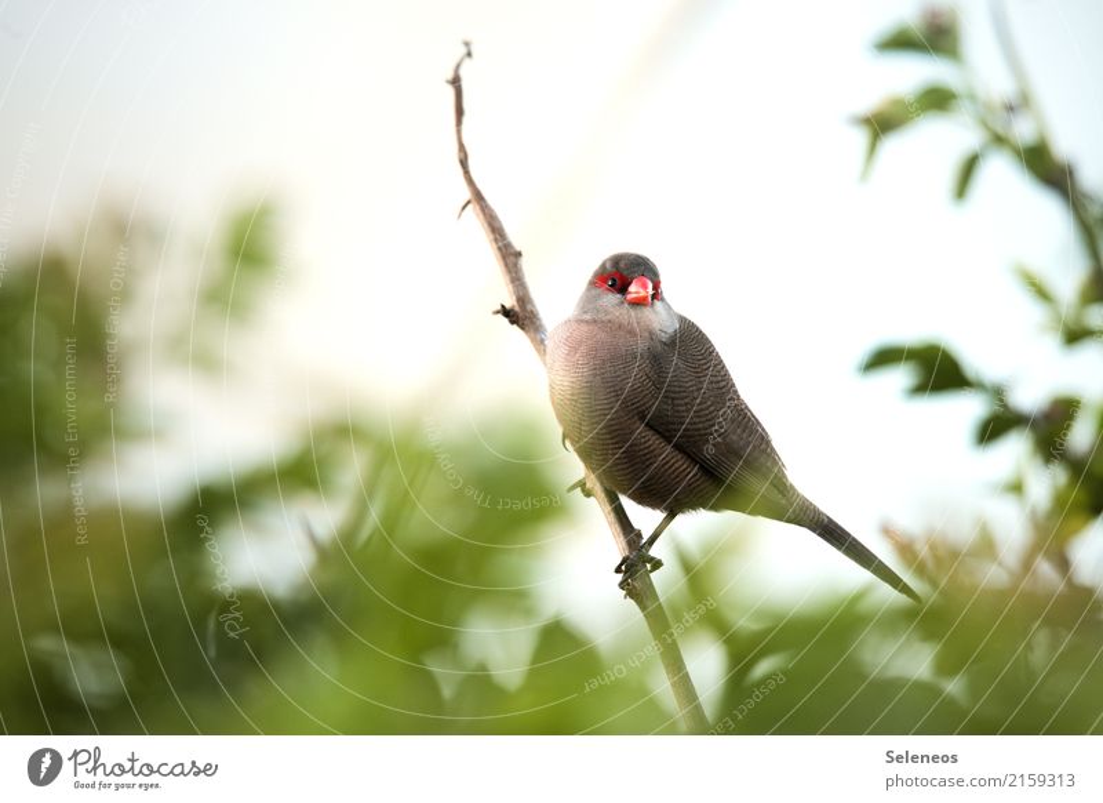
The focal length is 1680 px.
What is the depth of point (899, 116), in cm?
42.8
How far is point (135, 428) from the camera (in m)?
0.37
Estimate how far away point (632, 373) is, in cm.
42.4
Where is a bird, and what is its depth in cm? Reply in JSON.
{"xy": [670, 415], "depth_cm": 43.0}
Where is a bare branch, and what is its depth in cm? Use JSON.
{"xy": [603, 494], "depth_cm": 40.7}
